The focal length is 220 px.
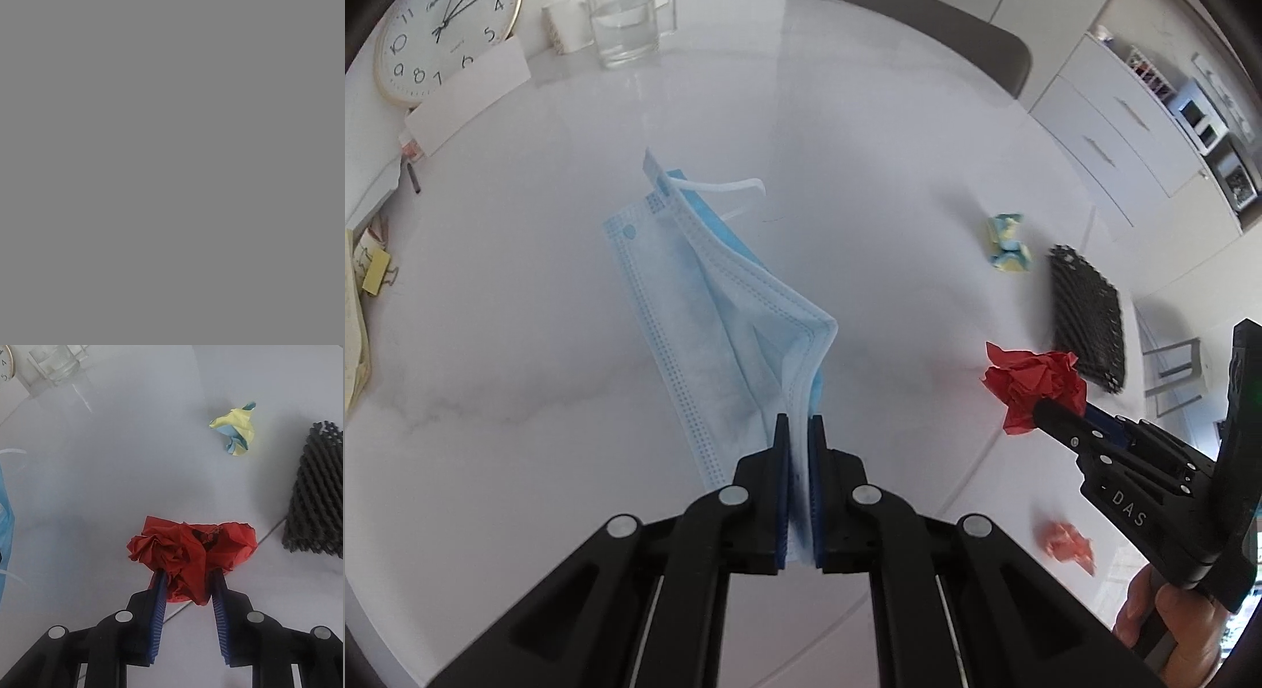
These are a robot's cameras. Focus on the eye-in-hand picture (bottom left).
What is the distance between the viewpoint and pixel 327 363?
22.7cm

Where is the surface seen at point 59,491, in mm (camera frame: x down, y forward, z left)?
(-31, 254, 140)

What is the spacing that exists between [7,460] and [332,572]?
53.4 centimetres

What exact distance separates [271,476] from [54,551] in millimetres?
234

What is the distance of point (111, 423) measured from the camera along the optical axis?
27.7 cm

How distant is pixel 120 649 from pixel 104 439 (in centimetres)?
25.9

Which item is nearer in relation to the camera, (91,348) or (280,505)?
(280,505)

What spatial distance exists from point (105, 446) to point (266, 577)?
0.229 m

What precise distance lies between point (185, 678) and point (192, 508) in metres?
0.143

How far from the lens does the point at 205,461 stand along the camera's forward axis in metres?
0.209

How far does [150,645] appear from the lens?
0.227 feet

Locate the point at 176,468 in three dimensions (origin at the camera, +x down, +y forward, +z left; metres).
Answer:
(-0.048, 0.215, -0.005)

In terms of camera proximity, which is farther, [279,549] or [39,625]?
[39,625]

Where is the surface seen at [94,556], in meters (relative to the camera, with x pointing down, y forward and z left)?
(0.037, 0.203, 0.074)

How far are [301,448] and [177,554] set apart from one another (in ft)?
0.546

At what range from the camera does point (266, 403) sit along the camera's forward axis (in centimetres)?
21.9

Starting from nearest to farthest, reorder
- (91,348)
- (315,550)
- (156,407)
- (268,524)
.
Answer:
(315,550) → (268,524) → (156,407) → (91,348)

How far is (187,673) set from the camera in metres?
0.141

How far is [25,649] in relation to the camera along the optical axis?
0.186m

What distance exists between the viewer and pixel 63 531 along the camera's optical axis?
0.744 ft

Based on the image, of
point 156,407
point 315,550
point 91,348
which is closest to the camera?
point 315,550

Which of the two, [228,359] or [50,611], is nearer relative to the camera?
[50,611]

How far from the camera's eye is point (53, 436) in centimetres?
31.6
